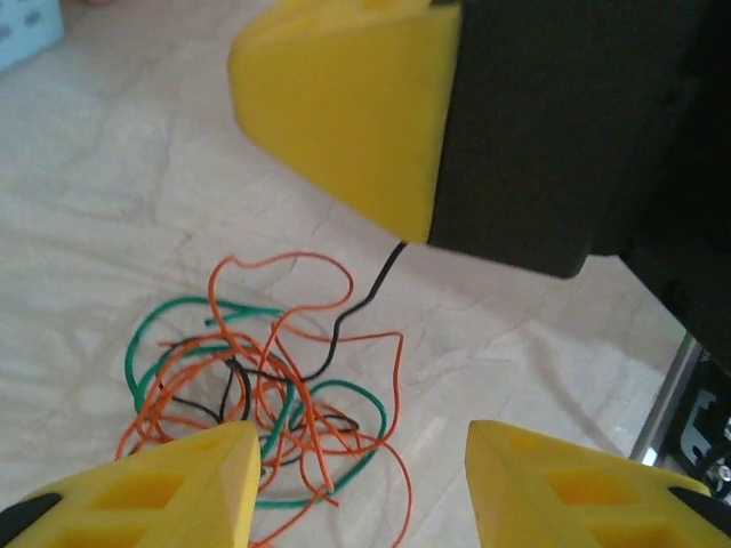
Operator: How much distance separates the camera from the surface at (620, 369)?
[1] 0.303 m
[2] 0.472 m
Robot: 1
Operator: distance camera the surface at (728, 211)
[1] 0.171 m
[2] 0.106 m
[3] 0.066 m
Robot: 3
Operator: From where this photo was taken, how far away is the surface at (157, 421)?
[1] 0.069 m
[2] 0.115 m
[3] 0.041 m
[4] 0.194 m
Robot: 4
